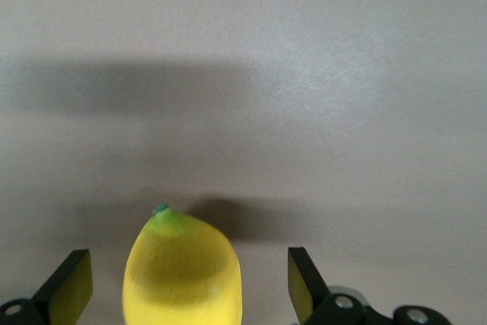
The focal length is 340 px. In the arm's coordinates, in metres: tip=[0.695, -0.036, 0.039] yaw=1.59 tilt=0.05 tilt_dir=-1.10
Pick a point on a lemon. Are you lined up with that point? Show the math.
Lemon: at (182, 276)
Going straight down, the gripper lands at: (190, 252)
Offset right in the picture ≈ -0.002 m
Offset up in the picture ≈ -0.005 m
Picture right, in the arm's axes = (cos(yaw), sin(yaw)) = (cos(1.59), sin(1.59)) = (-0.019, 1.000)
Picture up, in the arm's axes = (-sin(yaw), cos(yaw)) = (-1.000, -0.019)
Move = offset right * picture right + offset up * picture up = -0.002 * (-0.019, 1.000) + (-0.005) * (-1.000, -0.019) = (0.005, -0.002) m
Target = tip + move = (0.695, -0.036) + (0.005, -0.002) = (0.700, -0.038) m
Length of the move = sqrt(0.005^2 + (-0.002)^2) = 0.005 m
Lined up (within 0.02 m)? 0.005 < 0.02, so yes
